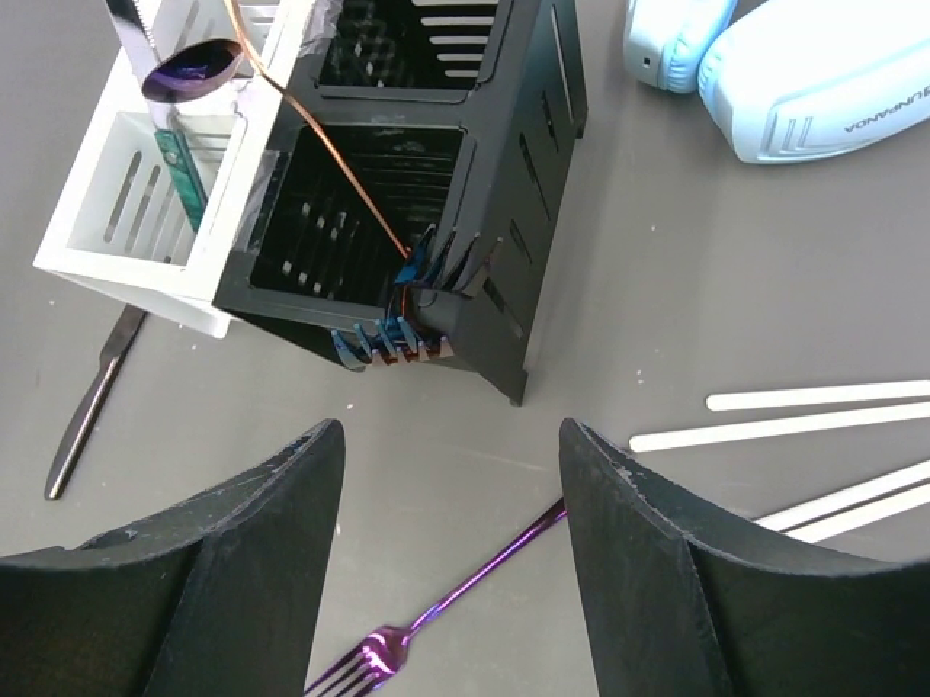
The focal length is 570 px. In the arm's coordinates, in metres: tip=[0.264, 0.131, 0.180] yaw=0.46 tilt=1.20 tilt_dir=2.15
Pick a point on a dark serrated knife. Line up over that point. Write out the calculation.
Dark serrated knife: pixel (121, 340)
Where the gripper would land: (544, 484)
Gap right in the picture ≈ -0.300 m
Gap up in the picture ≈ 0.105 m
Picture right, in the arm's axes = (cos(yaw), sin(yaw)) = (cos(0.46), sin(0.46)) = (0.896, 0.444)
Picture up, in the arm's axes = (-sin(yaw), cos(yaw)) = (-0.444, 0.896)
Move = gap right × picture right + gap up × picture up = -0.300 × (0.896, 0.444) + 0.105 × (-0.444, 0.896) = (-0.315, -0.039) m
Target = tip + move = (0.264, 0.131) + (-0.315, -0.039) = (-0.051, 0.092) m
Length of the move = √((-0.315)² + (-0.039)²) = 0.317 m
Lined up already (within 0.02 m)? 0.317 ≥ 0.02, so no
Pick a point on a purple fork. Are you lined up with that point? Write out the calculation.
Purple fork: pixel (379, 657)
Where the gripper would land: (544, 484)
Gap right in the picture ≈ -0.091 m
Gap up in the picture ≈ -0.089 m
Picture right, in the arm's axes = (cos(yaw), sin(yaw)) = (cos(0.46), sin(0.46)) = (0.896, 0.444)
Picture up, in the arm's axes = (-sin(yaw), cos(yaw)) = (-0.444, 0.896)
Move = gap right × picture right + gap up × picture up = -0.091 × (0.896, 0.444) + (-0.089) × (-0.444, 0.896) = (-0.042, -0.120) m
Target = tip + move = (0.264, 0.131) + (-0.042, -0.120) = (0.222, 0.011) m
Length of the move = √((-0.042)² + (-0.120)²) = 0.127 m
Lined up (within 0.02 m)? 0.127 ≥ 0.02, so no
